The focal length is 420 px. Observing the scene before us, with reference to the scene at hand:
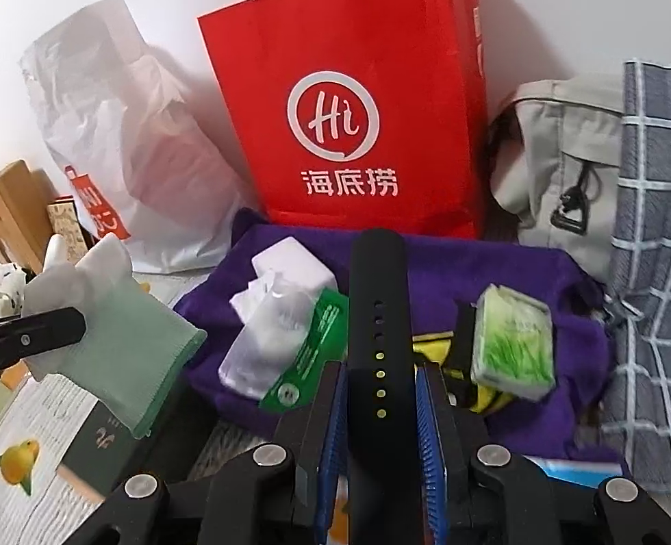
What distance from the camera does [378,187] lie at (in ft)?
1.244

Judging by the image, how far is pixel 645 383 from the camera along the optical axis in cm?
22.2

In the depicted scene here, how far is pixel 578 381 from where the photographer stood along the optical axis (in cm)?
24.1

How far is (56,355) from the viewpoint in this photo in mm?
185

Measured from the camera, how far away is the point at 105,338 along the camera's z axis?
0.200 m

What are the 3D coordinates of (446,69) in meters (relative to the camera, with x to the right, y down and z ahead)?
(0.081, -0.154, 0.285)

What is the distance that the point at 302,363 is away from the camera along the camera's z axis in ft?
1.092

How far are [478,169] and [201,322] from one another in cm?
29.3

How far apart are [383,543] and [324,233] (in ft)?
1.173

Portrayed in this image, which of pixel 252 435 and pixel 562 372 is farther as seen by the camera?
pixel 252 435

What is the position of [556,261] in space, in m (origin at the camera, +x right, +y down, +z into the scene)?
(0.186, -0.009, 0.320)

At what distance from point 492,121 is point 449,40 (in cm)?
13.6

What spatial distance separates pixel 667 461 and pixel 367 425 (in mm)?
225

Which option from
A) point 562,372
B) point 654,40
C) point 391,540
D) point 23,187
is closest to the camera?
point 391,540

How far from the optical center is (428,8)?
10.19 inches

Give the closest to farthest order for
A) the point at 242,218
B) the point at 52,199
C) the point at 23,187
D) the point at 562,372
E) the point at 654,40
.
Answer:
the point at 562,372 < the point at 654,40 < the point at 242,218 < the point at 23,187 < the point at 52,199

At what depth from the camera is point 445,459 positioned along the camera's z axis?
7.2cm

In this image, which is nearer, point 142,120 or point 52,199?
point 142,120

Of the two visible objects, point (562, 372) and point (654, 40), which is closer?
point (562, 372)

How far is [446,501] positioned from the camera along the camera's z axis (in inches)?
2.49

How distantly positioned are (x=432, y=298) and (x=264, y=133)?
0.727 feet

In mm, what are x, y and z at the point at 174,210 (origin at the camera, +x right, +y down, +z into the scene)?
(-173, -65, 427)

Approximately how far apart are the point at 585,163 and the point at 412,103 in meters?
0.150
